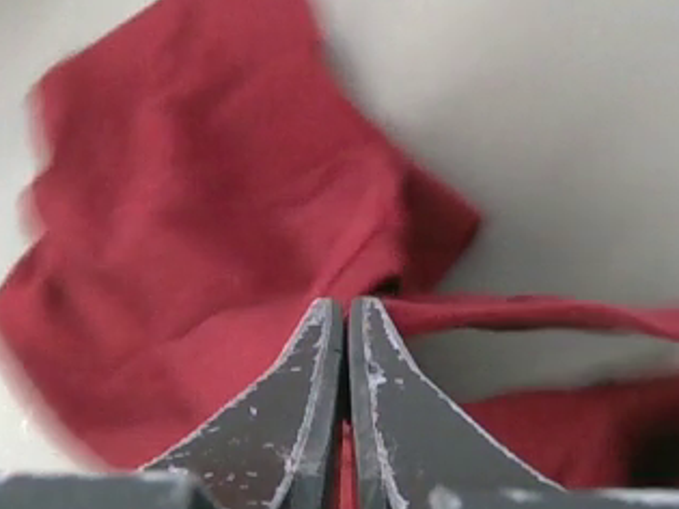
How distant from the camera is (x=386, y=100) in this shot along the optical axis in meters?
0.433

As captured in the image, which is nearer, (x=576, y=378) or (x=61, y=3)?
(x=576, y=378)

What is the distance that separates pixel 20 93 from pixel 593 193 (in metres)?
0.347

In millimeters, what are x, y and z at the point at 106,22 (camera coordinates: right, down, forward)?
(-140, -140, 504)

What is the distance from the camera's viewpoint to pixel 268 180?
1.416 feet

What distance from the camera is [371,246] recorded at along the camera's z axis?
0.386 metres

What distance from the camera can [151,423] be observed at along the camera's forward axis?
41.2 centimetres

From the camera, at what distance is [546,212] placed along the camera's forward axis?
0.396m

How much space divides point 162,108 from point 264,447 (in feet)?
1.304

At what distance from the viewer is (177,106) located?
1.516 feet

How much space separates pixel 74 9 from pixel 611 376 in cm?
37.7

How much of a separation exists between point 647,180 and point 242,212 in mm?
196

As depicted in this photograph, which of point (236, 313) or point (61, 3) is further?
point (61, 3)

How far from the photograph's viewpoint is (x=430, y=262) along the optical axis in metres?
0.397

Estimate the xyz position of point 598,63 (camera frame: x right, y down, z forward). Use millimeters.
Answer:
(125, -92, 397)

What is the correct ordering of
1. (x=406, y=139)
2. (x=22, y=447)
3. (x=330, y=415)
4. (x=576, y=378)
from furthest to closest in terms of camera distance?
(x=22, y=447) > (x=406, y=139) > (x=576, y=378) > (x=330, y=415)

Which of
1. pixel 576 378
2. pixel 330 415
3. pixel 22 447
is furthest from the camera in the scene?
pixel 22 447

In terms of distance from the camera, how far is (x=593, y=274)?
0.385m

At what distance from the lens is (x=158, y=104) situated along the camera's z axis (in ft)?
1.525

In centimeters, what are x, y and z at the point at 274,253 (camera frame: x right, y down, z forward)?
(-3.1, -0.1, 41.4)

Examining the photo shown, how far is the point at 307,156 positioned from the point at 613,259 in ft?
0.516

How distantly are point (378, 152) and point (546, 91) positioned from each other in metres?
0.087

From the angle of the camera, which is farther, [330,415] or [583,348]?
[583,348]
